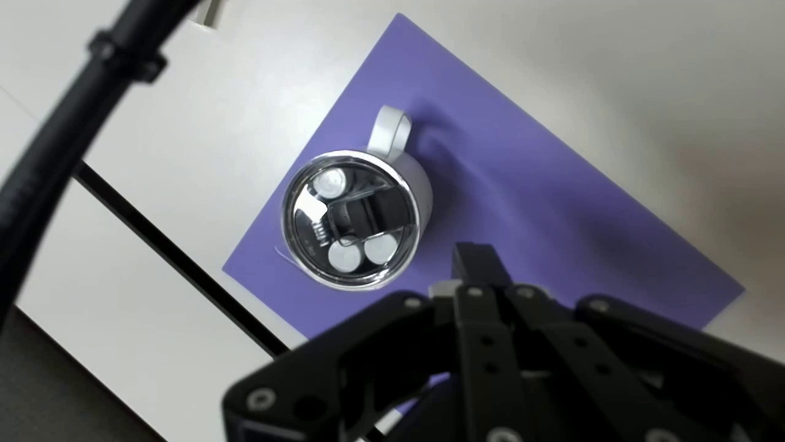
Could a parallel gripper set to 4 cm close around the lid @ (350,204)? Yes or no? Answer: No
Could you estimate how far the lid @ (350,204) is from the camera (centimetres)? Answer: Depth: 27 cm.
